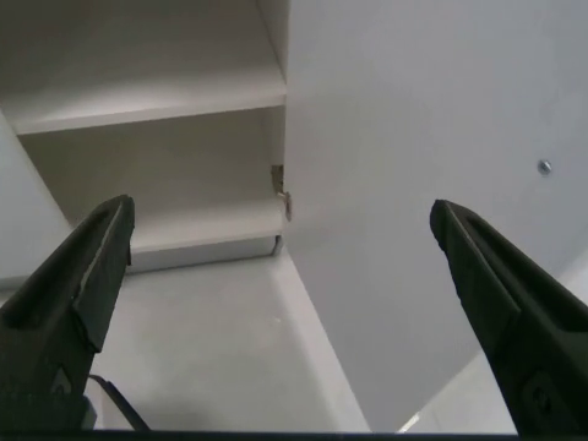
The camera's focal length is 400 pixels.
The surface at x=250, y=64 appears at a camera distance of 60.0 centimeters.
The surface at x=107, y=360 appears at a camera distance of 69.1 centimeters.
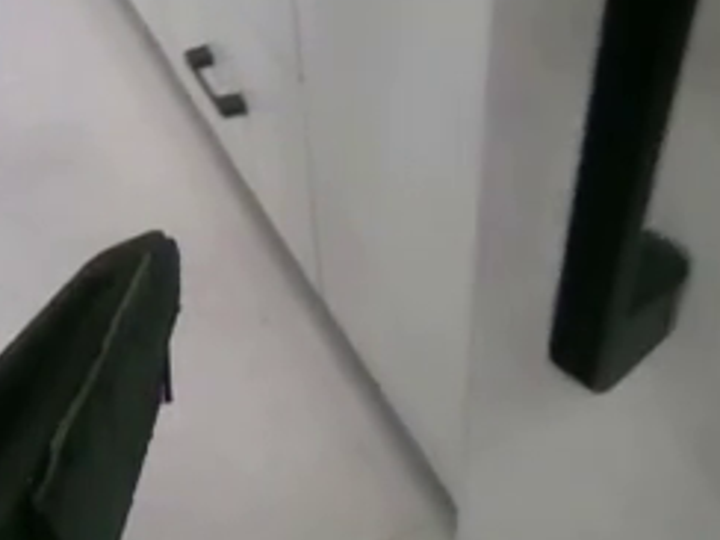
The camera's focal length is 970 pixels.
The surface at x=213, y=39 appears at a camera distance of 83.0 centimeters.
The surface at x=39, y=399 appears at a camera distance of 9.9 centimeters.
